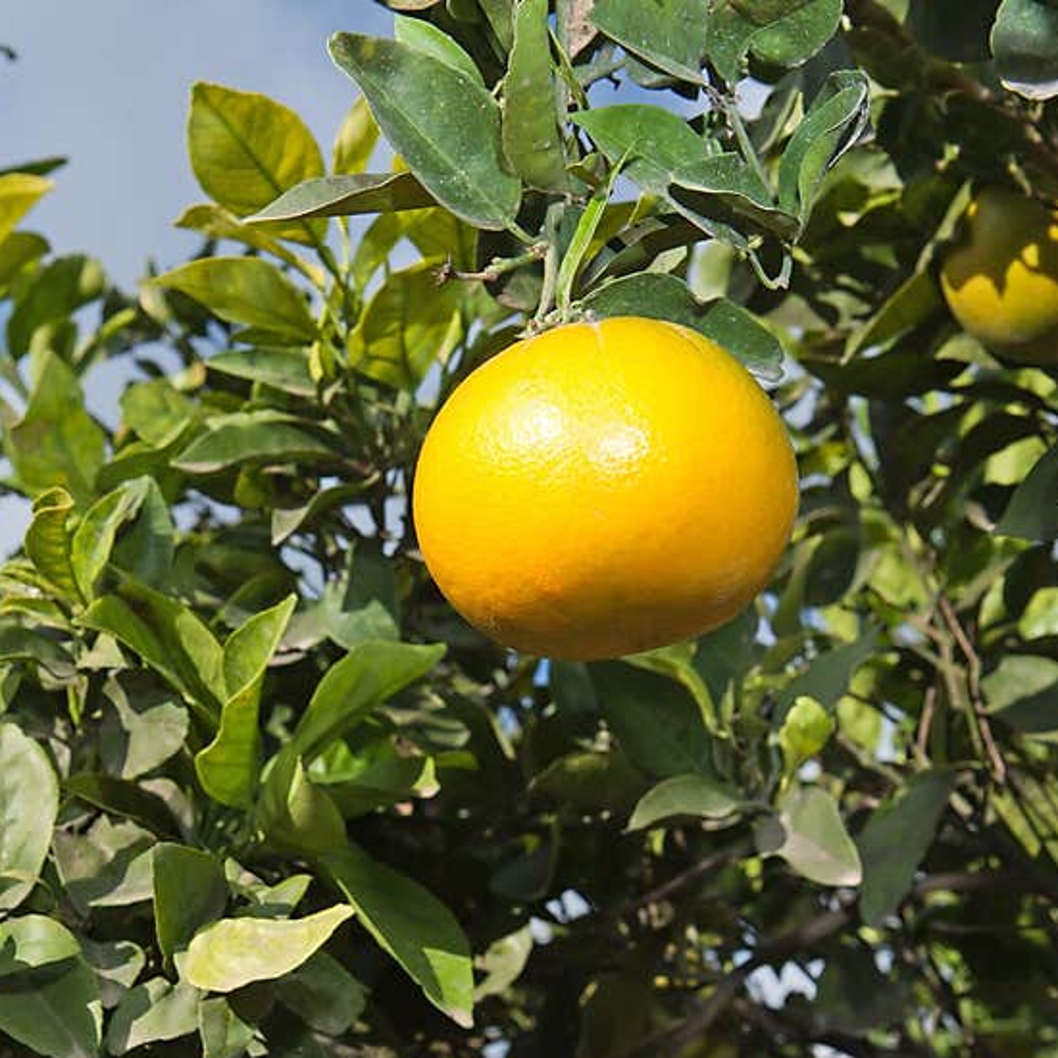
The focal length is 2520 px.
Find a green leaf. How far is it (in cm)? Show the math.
Pixel: (435, 125)
Edges: (351, 33), (512, 222)
Size in pixels = √((512 − 351)² + (222 − 33)²) = 248 px
Actual size ≈ 6.3 cm
Distance from the camera = focal length × actual size ÷ size in pixels = 2520 × 6.3 ÷ 248 = 64.0 cm
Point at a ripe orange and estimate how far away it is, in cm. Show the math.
Pixel: (606, 489)
Edges: (418, 531), (791, 451)
Size in pixels = √((791 − 418)² + (531 − 451)²) = 381 px
Actual size ≈ 9.4 cm
Distance from the camera = focal length × actual size ÷ size in pixels = 2520 × 9.4 ÷ 381 = 62.2 cm
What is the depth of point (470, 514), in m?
0.630
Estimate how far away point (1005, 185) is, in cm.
86.2
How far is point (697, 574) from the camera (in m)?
0.619
